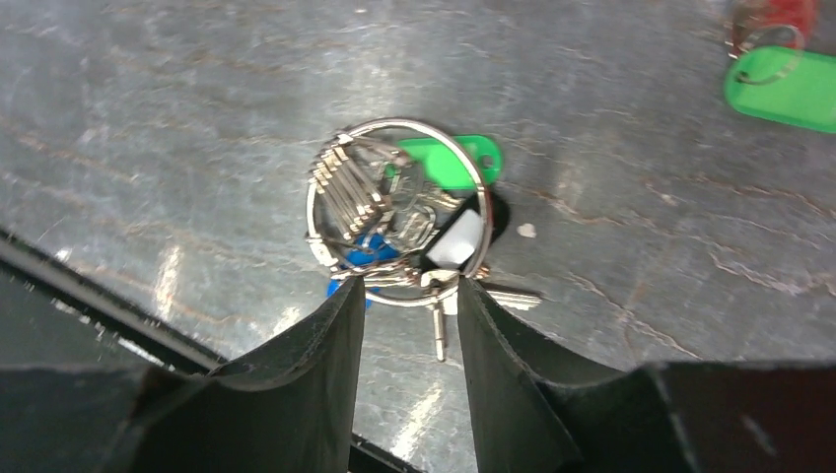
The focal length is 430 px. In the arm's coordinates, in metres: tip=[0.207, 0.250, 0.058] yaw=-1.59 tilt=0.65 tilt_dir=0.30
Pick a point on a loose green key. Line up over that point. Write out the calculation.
Loose green key: at (779, 83)
Spot straight below the gripper: (433, 251)
Gap right in the picture ≈ 0.119 m
Gap up in the picture ≈ 0.068 m
Picture right, in the arm's axes = (cos(yaw), sin(yaw)) = (cos(-1.59), sin(-1.59)) = (-0.019, -1.000)
Picture up, in the arm's axes = (-sin(yaw), cos(yaw)) = (1.000, -0.019)
Move = gap right * picture right + gap up * picture up = 0.119 * (-0.019, -1.000) + 0.068 * (1.000, -0.019) = (0.066, -0.120) m
Target = tip + move = (0.207, 0.250) + (0.066, -0.120) = (0.273, 0.130) m
Distance to move = sqrt(0.066^2 + (-0.120)^2) = 0.137 m
Lined up to begin with (within 0.02 m)? 0.137 >= 0.02, so no
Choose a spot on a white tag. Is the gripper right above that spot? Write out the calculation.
White tag: at (456, 239)
Spot straight below the gripper: (433, 251)
Gap right in the picture ≈ 0.010 m
Gap up in the picture ≈ 0.006 m
Picture right, in the arm's axes = (cos(yaw), sin(yaw)) = (cos(-1.59), sin(-1.59)) = (-0.019, -1.000)
Picture up, in the arm's axes = (-sin(yaw), cos(yaw)) = (1.000, -0.019)
Move = gap right * picture right + gap up * picture up = 0.010 * (-0.019, -1.000) + 0.006 * (1.000, -0.019) = (0.006, -0.010) m
Target = tip + move = (0.207, 0.250) + (0.006, -0.010) = (0.213, 0.240) m
Distance to move = sqrt(0.006^2 + (-0.010)^2) = 0.012 m
Lined up (within 0.02 m)? 0.012 < 0.02, so yes
